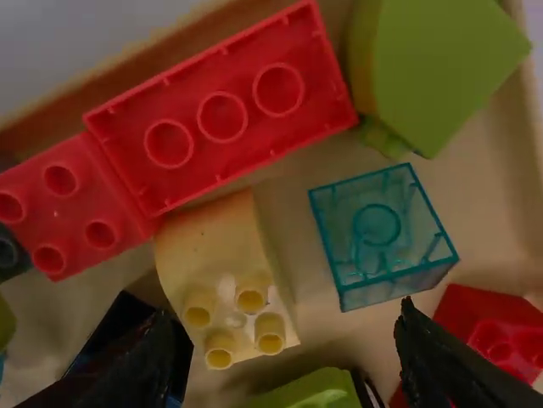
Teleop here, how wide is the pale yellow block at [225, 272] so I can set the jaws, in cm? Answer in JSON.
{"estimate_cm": 3.3}
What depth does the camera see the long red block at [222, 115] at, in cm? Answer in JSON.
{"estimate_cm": 8.9}
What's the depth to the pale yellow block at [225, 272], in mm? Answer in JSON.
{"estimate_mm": 98}
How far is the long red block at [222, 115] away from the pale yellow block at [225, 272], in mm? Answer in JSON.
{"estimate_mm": 45}
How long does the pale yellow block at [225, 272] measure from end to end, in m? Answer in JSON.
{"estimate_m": 0.050}
